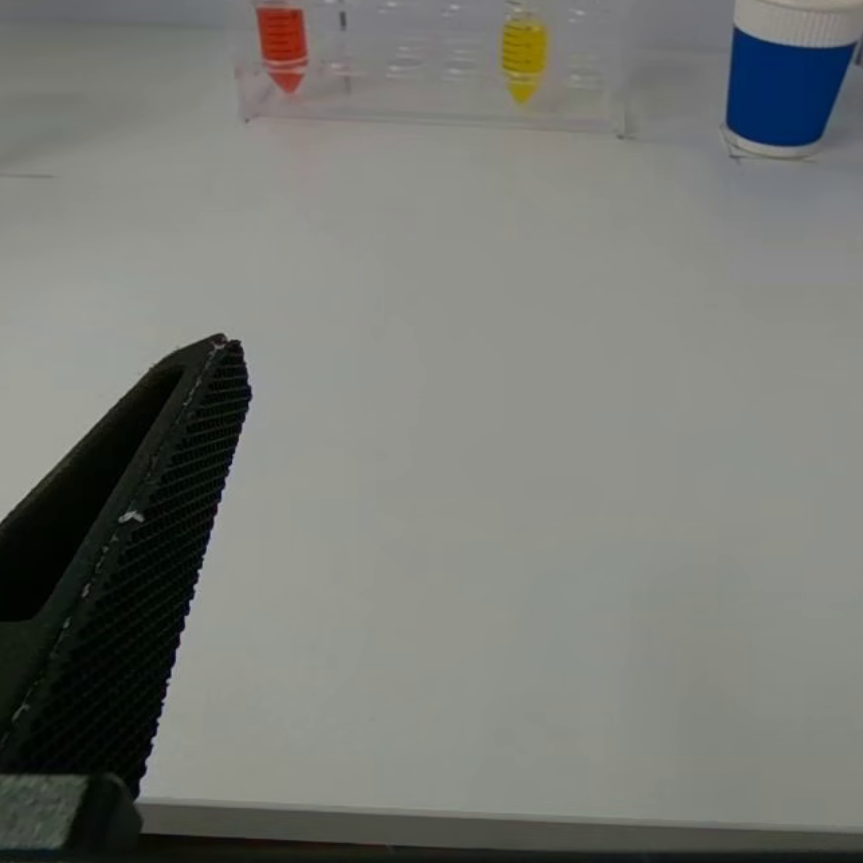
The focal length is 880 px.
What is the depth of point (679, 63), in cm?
64.4
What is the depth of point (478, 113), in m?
0.541
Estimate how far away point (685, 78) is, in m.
0.619
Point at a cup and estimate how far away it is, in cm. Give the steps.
Pixel: (804, 6)
Edge pixels: (731, 58), (847, 67)
Apparent size = sqrt((847 - 731)^2 + (67 - 58)^2) = 116 px
Physical size ≈ 6.3 cm
Depth = focal length * physical size / apparent size = 880 * 6.3 / 116 = 47.8 cm
